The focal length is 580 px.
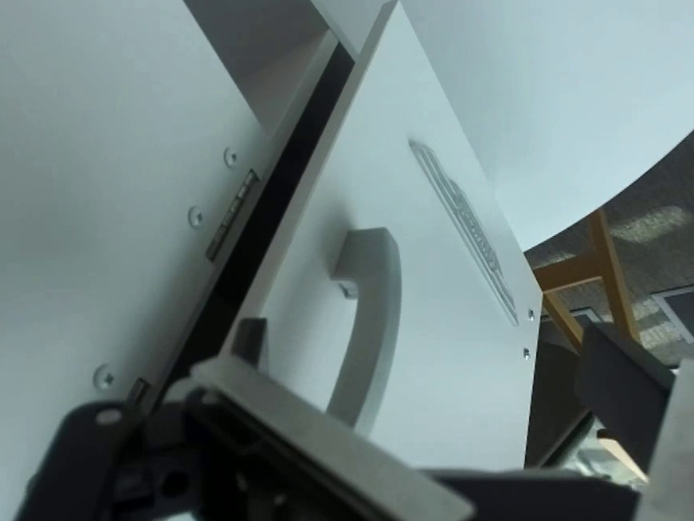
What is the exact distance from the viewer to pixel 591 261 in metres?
1.389

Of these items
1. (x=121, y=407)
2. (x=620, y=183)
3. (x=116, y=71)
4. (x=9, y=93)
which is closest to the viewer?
(x=121, y=407)

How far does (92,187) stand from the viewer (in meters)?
0.172

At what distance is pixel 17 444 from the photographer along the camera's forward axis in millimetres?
145

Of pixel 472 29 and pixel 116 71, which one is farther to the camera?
pixel 472 29

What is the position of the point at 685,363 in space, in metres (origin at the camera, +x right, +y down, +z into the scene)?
(0.070, 0.021, 0.126)

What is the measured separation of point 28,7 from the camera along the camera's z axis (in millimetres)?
158

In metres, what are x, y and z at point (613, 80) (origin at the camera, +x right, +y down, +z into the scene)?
(0.168, -0.115, 0.382)

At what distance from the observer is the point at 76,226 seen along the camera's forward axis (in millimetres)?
166

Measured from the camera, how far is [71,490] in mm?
81

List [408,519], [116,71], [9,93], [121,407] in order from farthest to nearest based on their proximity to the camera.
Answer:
[116,71], [9,93], [121,407], [408,519]

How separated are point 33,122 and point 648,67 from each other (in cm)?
35.4

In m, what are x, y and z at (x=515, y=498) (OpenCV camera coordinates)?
(0.025, 0.035, 0.088)

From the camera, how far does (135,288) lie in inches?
7.15

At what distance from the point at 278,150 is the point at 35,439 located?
0.508ft

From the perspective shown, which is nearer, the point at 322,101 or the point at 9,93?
the point at 9,93

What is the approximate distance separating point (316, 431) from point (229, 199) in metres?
0.148

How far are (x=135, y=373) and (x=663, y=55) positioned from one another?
352 mm

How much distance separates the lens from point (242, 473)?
0.095 meters

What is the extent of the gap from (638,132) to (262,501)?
0.400 metres

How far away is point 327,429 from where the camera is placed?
3.68 inches

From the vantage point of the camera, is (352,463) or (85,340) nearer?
(352,463)

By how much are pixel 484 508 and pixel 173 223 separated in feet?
0.496
